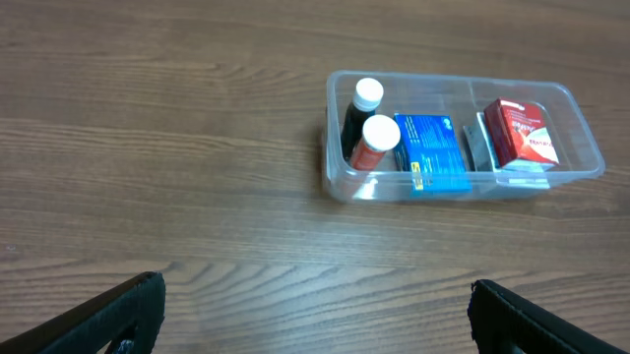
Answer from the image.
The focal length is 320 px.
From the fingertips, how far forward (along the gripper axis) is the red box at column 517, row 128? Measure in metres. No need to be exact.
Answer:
0.31 m
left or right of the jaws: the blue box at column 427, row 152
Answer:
Right
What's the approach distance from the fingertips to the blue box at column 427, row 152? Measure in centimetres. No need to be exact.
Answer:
31 cm
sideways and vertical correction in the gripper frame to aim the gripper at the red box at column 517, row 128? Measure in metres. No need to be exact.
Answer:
Right: 0.25 m, down: 0.04 m
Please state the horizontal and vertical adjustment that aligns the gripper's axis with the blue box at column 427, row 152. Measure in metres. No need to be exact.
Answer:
Right: 0.14 m, down: 0.08 m
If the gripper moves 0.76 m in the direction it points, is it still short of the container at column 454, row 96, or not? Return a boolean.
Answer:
False
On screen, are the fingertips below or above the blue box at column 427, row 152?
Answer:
Below
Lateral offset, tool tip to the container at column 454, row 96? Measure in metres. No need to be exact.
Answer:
Right: 0.18 m
